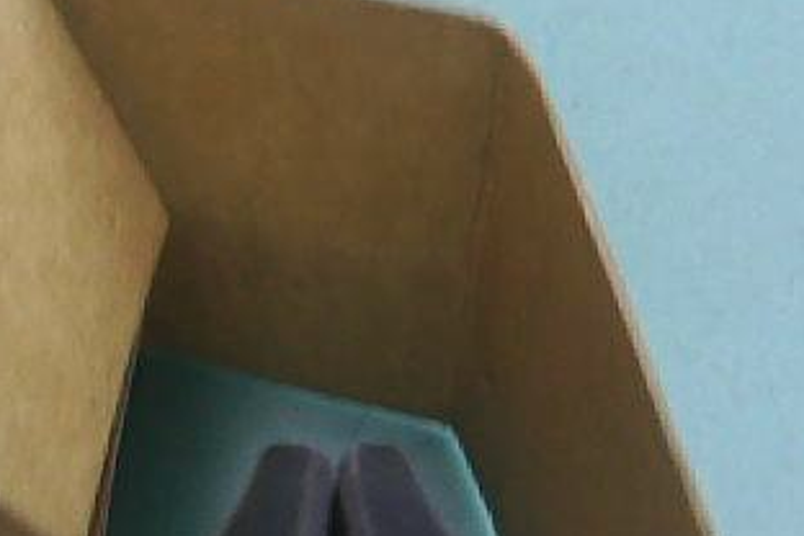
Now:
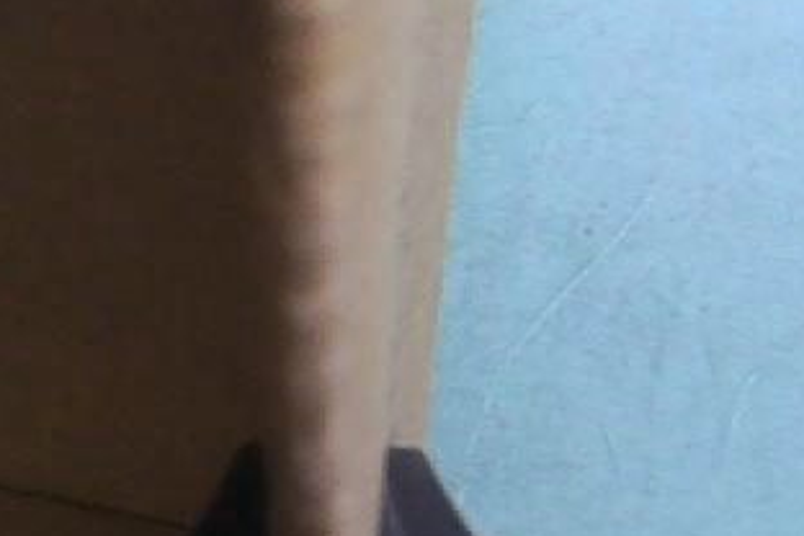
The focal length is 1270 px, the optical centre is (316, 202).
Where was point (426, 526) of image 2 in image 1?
on the gripper
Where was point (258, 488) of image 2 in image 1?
on the gripper
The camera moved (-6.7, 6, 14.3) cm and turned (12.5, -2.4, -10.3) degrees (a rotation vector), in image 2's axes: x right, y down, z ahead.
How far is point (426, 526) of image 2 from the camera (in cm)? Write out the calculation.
Match in image 1: it moves with the camera, so can't triangulate
Estimated depth ≈ 10.1 cm
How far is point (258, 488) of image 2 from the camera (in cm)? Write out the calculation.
Match in image 1: it moves with the camera, so can't triangulate
Estimated depth ≈ 10.7 cm
